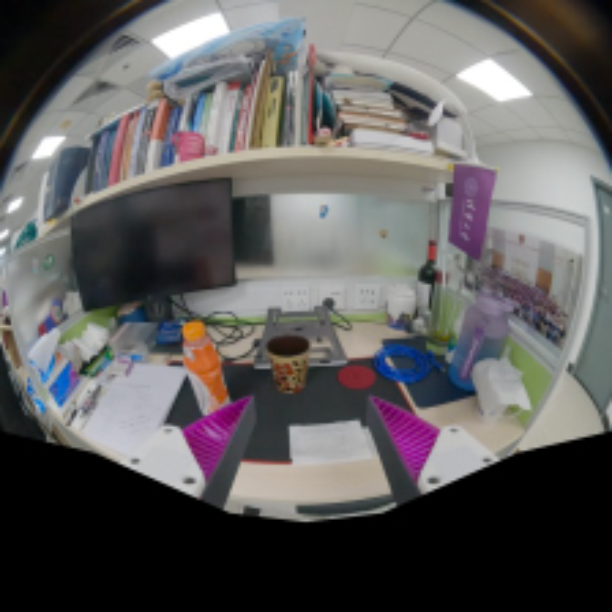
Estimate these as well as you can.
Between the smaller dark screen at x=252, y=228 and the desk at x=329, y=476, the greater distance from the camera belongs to the smaller dark screen.
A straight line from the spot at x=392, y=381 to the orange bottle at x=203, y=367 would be 39.8 cm long.
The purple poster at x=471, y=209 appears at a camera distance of 37.2 cm.
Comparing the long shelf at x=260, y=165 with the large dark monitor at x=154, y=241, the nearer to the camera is the long shelf.
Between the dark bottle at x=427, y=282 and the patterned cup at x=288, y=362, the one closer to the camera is the patterned cup.
